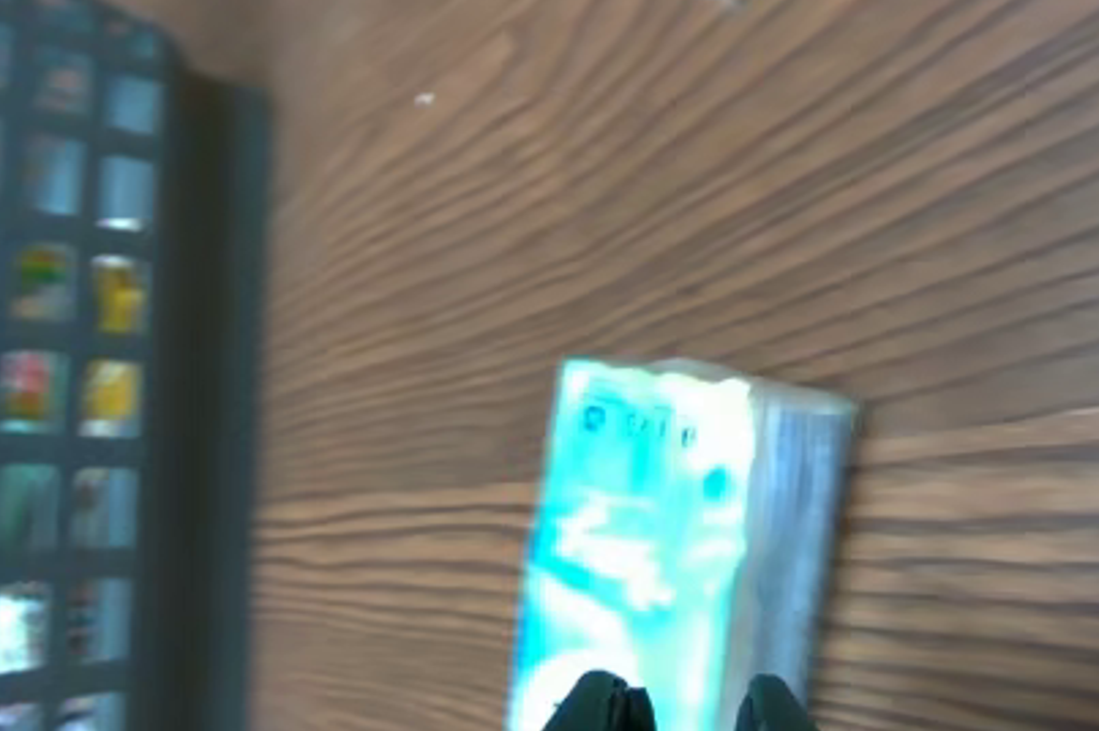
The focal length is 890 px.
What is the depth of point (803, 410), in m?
0.141
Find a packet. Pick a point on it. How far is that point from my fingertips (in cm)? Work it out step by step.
Where the fingertips would meet: pixel (669, 719), depth ~ 9.5 cm
Packet: pixel (664, 555), depth ~ 14.1 cm
Ahead = object depth - fingertip depth = 14.1 - 9.5 = 4.6 cm
Right of the fingertips ~ -0.1 cm
Down from the fingertips ~ -1.0 cm
Straight-line distance = sqrt(ahead**2 + right**2 + down**2) = sqrt(4.6**2 + (-0.1)**2 + (-1.0)**2) = 4.7 cm
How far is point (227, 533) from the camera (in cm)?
32.8
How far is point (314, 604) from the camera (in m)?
0.292
